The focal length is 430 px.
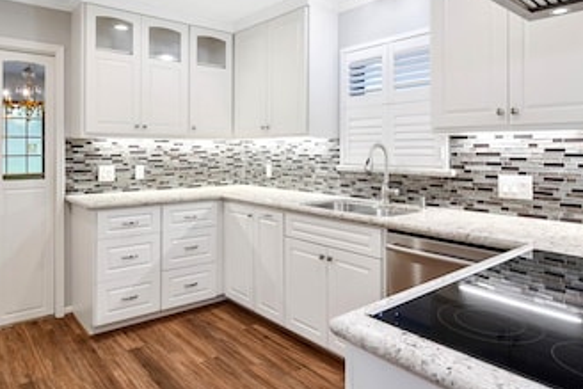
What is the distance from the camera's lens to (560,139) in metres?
2.17

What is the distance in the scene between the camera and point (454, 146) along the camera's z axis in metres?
2.61

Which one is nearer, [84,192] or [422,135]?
[422,135]

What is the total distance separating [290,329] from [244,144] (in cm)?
194

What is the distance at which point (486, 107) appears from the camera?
2.12 meters

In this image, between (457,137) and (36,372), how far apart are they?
9.23 ft

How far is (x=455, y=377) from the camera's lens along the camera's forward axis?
0.74 meters

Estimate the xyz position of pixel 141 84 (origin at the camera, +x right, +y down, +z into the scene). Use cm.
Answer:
(-120, -89, 335)

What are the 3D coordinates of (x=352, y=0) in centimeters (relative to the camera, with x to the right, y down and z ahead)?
(46, -147, 314)

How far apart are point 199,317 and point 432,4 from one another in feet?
8.80

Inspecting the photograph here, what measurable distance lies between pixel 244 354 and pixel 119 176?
1811mm

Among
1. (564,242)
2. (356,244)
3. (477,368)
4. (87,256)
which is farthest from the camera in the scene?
(87,256)

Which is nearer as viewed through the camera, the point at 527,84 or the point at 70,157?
the point at 527,84

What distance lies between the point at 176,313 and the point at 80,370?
89 cm

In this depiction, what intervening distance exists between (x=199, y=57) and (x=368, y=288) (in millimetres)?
2469

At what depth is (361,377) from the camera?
926 mm

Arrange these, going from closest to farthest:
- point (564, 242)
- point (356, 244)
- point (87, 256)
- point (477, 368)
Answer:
point (477, 368) → point (564, 242) → point (356, 244) → point (87, 256)

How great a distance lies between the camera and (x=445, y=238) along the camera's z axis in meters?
2.06

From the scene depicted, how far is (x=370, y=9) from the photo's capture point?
3088 millimetres

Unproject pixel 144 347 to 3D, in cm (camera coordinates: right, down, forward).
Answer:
(-95, 97, 289)

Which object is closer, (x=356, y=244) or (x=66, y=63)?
(x=356, y=244)

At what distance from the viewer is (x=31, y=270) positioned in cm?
327

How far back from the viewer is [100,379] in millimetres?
2504
